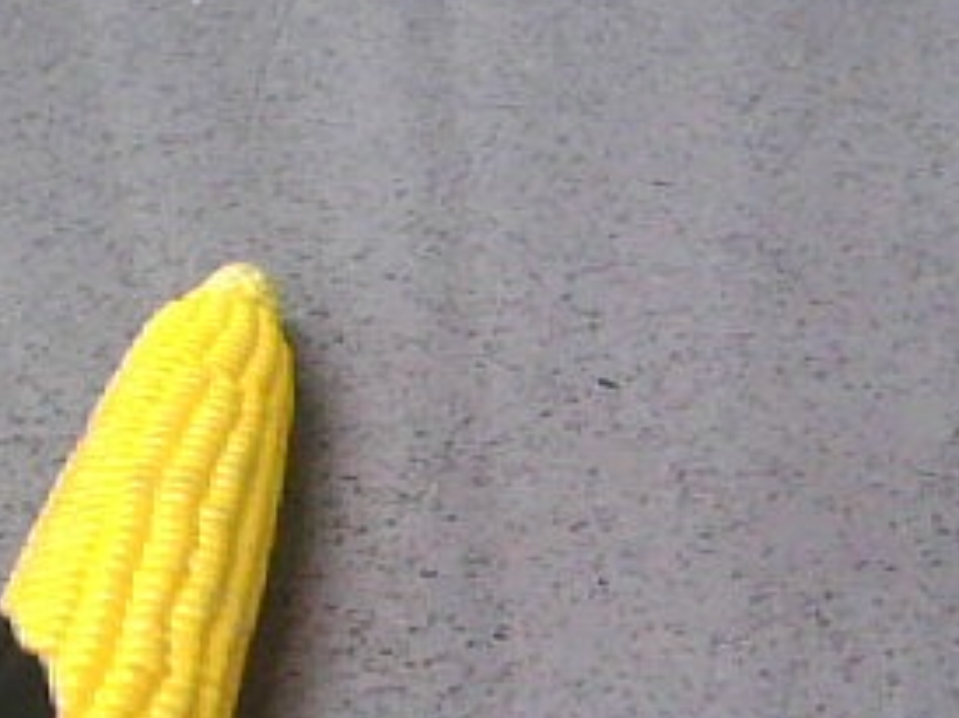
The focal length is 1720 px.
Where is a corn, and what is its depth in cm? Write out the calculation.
Pixel: (134, 590)
Edge pixels: (19, 557), (254, 613)
Span in pixels = √((254 - 19)² + (613 - 557)²) = 242 px
Physical span ≈ 4.7 cm
Distance from the camera = focal length × physical span / span in pixels = 1720 × 4.7 / 242 = 33.4 cm
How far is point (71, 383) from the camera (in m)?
0.455
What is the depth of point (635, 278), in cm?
48.4
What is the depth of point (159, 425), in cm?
36.9
